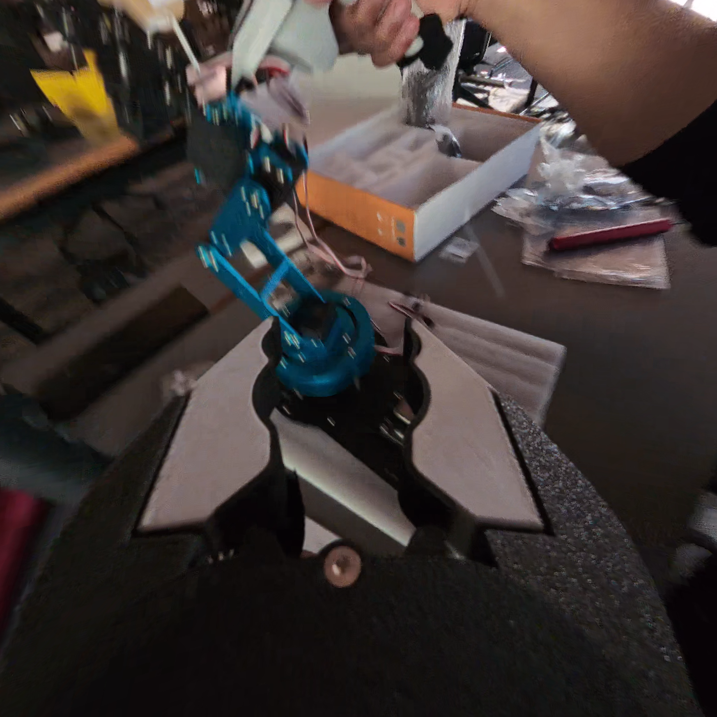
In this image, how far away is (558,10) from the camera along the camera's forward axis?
24.6cm

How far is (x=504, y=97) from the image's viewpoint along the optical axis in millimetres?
2475

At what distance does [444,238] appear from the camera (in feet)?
1.76

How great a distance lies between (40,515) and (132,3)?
135.9 centimetres

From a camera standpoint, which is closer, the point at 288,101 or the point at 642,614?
the point at 642,614

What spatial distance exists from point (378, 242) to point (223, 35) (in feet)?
21.16

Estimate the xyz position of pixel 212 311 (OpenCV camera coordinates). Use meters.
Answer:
(-0.234, -0.075, 0.518)

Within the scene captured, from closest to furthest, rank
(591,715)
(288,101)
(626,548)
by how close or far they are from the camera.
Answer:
1. (591,715)
2. (626,548)
3. (288,101)

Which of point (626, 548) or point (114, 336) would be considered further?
point (114, 336)

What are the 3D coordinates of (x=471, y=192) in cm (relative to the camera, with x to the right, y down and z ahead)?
(17.6, -26.2, 52.1)

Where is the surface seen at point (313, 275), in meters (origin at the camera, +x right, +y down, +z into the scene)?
(-0.073, -0.134, 0.526)

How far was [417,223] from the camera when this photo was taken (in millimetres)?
460

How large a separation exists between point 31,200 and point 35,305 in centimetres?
116.8

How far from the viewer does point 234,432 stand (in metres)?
0.08

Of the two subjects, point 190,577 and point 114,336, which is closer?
point 190,577

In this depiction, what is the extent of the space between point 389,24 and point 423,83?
0.46 metres

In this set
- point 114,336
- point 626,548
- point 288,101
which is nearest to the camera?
point 626,548

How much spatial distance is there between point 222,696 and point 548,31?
397 millimetres

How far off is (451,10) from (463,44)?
2246 mm

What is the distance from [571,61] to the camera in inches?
10.26

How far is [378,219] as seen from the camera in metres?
0.50

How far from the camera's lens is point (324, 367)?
32.7 centimetres

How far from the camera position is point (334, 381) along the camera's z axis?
32.4cm
